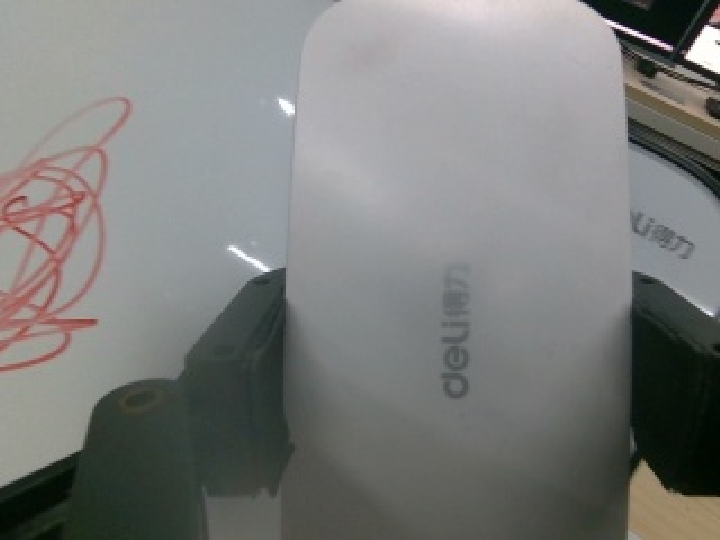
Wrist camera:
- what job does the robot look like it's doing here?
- it looks like it's getting ready to wipe a whiteboard clean.
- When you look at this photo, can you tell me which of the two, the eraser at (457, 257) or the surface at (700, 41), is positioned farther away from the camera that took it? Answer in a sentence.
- The surface at (700, 41) is further away.
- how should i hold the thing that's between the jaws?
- grip it firmly by its sides
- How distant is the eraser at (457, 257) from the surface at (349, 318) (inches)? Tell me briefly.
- Close to 0.8in.
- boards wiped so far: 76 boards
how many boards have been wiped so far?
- 76 boards
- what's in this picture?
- a gripper is holding a pale deli-branded object with rounded corners in front of a white surface with red marker lines on it, with part of a screen visible in the corner.
